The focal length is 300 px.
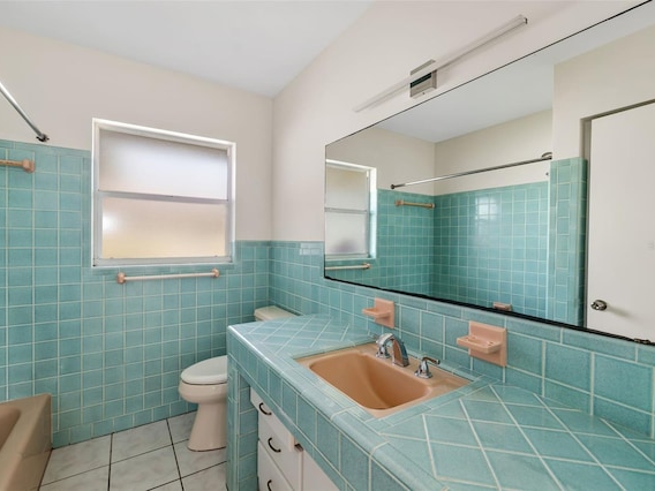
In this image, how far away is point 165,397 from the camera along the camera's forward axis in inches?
85.6

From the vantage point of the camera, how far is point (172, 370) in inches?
86.4

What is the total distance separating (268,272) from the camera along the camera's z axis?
2609mm

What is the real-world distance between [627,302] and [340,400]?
79 cm

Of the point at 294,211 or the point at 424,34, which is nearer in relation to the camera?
the point at 424,34

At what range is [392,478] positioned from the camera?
23.8 inches

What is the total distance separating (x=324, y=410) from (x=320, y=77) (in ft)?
6.42

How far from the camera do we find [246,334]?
1.43 m

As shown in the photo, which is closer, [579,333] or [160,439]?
[579,333]

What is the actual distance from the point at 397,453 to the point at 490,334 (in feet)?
1.84

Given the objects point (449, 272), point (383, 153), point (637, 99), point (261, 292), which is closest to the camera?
point (637, 99)

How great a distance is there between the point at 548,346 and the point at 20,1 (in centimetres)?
282

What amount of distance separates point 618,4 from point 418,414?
46.8 inches

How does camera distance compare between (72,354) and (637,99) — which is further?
(72,354)

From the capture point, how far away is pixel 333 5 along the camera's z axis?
1.58 m

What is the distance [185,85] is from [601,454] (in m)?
2.82

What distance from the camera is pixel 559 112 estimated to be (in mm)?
907

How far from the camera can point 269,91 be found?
8.14 feet

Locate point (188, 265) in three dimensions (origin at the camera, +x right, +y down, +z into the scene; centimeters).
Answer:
(-106, 15, 224)

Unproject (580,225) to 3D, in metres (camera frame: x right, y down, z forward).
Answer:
(0.72, -0.06, 0.86)

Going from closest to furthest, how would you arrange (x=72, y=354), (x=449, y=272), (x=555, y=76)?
(x=555, y=76) < (x=449, y=272) < (x=72, y=354)

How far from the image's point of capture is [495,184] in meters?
1.10

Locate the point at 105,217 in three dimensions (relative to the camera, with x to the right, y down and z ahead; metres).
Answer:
(-1.55, -0.20, 2.05)
